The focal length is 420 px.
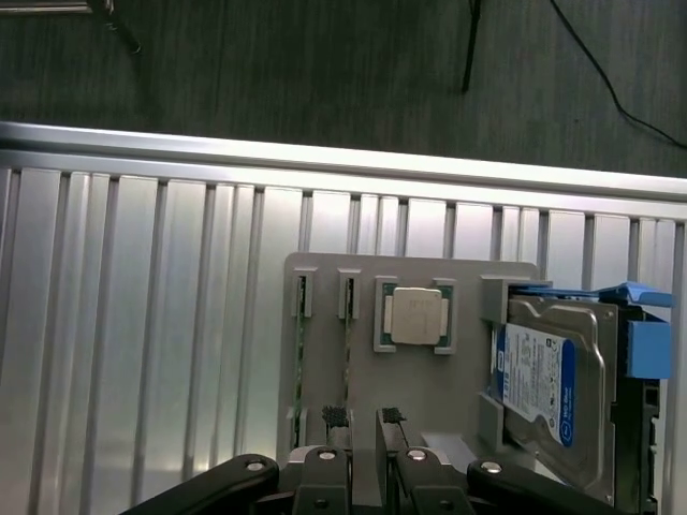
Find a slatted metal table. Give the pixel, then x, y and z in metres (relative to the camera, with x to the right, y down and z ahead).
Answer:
[162, 354], at (-0.145, 0.074, 0.338)

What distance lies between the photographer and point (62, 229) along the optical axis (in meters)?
0.34

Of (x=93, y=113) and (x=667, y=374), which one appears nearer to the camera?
(x=667, y=374)

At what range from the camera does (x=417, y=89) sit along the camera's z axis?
1.23m

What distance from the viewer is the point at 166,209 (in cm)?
34.4

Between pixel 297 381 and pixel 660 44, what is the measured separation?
5.242ft

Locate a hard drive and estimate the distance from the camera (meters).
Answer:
(549,381), 0.248 meters

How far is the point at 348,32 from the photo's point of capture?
4.037 ft

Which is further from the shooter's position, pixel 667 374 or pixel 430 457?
pixel 667 374

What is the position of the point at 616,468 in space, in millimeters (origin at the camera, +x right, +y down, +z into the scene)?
(127, 96, 194)

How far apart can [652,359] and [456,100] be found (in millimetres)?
1188

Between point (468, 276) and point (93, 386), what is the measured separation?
1.033ft

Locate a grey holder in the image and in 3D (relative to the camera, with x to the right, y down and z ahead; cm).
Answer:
(429, 407), at (7.0, 11.6, 33.8)

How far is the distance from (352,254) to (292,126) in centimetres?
95.7

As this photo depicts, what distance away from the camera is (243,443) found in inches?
13.26

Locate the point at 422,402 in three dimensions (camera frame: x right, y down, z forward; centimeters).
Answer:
(6.4, 11.3, 33.8)

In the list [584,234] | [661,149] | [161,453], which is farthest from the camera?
[661,149]

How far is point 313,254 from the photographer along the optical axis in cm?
34.1

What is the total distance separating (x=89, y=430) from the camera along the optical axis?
33.4cm

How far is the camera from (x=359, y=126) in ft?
4.00

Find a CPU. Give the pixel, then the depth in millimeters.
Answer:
(415,318), 327 millimeters
